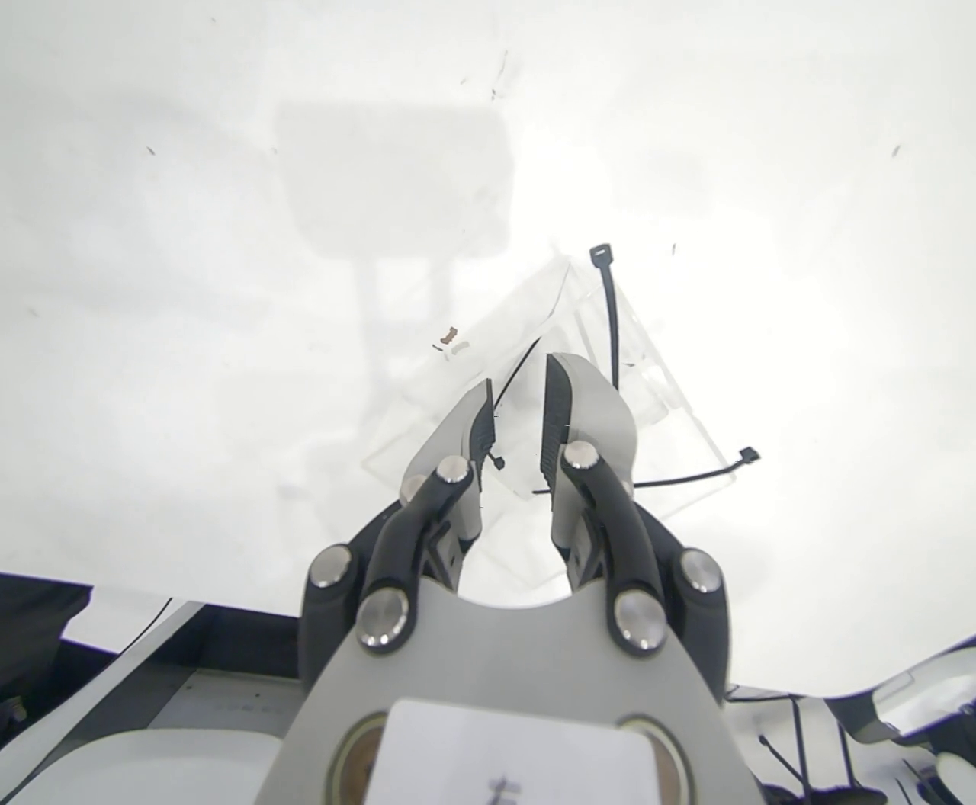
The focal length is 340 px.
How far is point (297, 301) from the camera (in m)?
0.120
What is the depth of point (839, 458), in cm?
18.0
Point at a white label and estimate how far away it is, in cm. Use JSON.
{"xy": [498, 755], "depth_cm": 4.4}
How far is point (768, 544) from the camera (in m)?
0.211
